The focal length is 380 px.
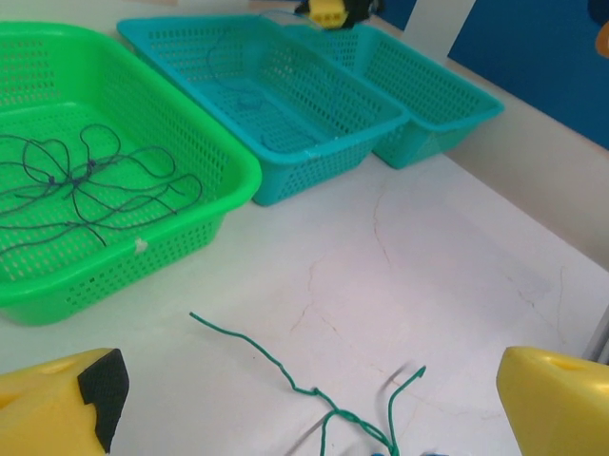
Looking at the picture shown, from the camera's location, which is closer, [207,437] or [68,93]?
[207,437]

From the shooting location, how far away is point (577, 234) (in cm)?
63.6

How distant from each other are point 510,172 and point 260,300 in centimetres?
55.5

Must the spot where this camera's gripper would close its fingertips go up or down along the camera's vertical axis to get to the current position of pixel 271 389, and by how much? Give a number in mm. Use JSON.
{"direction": "down", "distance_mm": 101}

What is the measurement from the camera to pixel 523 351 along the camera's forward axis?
0.279ft

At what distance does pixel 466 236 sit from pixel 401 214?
10.0 centimetres

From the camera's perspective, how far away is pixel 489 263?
0.501 m

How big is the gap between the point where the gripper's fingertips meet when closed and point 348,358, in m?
0.274

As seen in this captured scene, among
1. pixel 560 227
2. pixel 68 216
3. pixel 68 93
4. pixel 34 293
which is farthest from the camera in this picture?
pixel 560 227

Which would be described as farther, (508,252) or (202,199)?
(508,252)

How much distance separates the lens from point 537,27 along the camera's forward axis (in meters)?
0.591

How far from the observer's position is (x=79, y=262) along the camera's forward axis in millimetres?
241

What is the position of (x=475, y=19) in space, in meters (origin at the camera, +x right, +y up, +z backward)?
(0.300, 0.367, -0.652)

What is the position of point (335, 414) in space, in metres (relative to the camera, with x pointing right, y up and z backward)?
(0.025, -0.156, -0.310)

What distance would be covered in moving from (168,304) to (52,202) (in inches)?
6.66

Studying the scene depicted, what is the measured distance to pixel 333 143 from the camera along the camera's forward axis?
0.407 meters

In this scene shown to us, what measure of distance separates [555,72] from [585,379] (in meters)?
0.682

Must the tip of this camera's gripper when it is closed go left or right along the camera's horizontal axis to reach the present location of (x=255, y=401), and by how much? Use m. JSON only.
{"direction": "left", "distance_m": 0.042}

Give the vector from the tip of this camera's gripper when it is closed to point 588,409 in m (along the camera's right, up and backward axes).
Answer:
(0.048, 0.003, 0.028)

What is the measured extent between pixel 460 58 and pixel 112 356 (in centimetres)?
77.0

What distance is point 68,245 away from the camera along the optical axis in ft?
1.149

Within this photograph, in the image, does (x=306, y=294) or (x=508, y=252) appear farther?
(x=508, y=252)

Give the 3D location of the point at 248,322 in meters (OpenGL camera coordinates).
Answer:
(-0.052, -0.089, -0.349)

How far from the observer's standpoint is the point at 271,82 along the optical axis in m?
0.653

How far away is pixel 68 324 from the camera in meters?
0.304

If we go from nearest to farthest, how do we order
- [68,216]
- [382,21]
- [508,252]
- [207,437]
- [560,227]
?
[207,437] < [68,216] < [508,252] < [560,227] < [382,21]

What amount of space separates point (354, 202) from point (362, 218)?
1.17 inches
